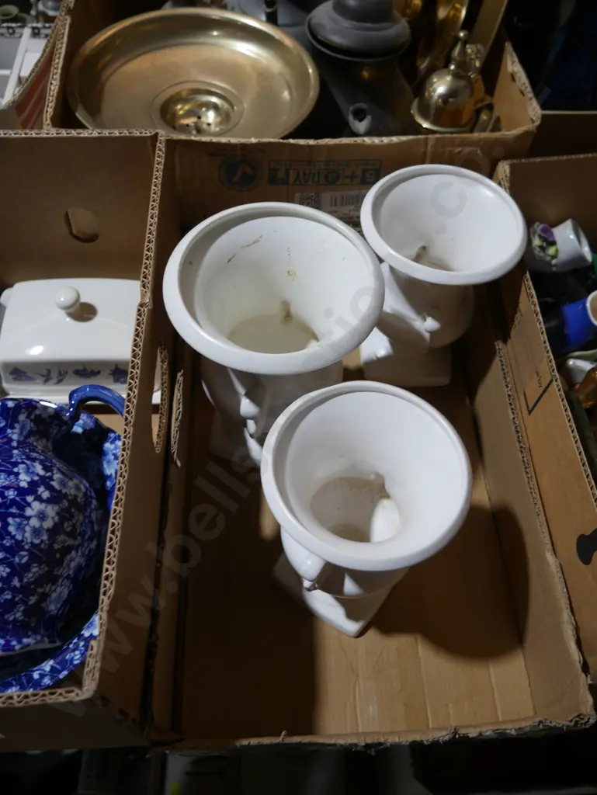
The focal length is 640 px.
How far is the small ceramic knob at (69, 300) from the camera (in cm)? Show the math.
Edges: (68, 286), (68, 314)
True span ~ 2.5 cm
Span in pixels = 314 - 286 = 28 px
Depth = focal length * true span / span in pixels = 640 * 2.5 / 28 = 57.1 cm
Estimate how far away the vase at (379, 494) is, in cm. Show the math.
Edges: (357, 381), (357, 636)
True span ~ 18.6 cm
Span in pixels = 636 - 381 = 255 px
Depth = focal length * true span / span in pixels = 640 * 18.6 / 255 = 46.7 cm
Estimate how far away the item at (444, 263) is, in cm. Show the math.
Edges: (443, 164), (443, 385)
True span ~ 20.2 cm
Span in pixels = 385 - 164 = 221 px
Depth = focal length * true span / span in pixels = 640 * 20.2 / 221 = 58.5 cm
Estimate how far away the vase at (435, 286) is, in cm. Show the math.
Edges: (443, 165), (443, 385)
True span ~ 20.1 cm
Span in pixels = 385 - 165 = 220 px
Depth = focal length * true span / span in pixels = 640 * 20.1 / 220 = 58.5 cm
